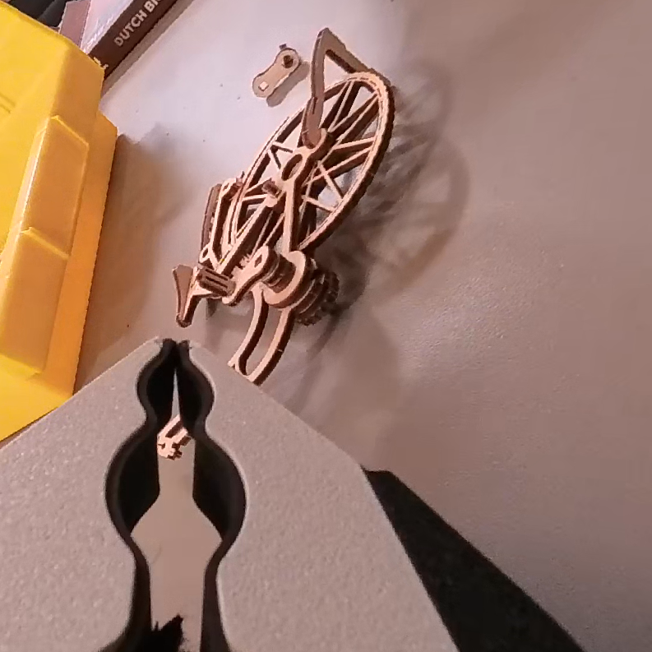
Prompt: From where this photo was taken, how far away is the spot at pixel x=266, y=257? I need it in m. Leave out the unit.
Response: 0.182

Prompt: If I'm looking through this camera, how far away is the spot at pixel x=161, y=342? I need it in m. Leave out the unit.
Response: 0.130

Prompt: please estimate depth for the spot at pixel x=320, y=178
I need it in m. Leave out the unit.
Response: 0.211

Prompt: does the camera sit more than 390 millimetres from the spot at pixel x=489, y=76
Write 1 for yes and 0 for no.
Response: 0

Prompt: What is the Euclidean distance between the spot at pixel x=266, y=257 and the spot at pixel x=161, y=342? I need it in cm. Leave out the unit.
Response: 5.8

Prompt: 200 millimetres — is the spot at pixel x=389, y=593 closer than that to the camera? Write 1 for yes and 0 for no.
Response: 1

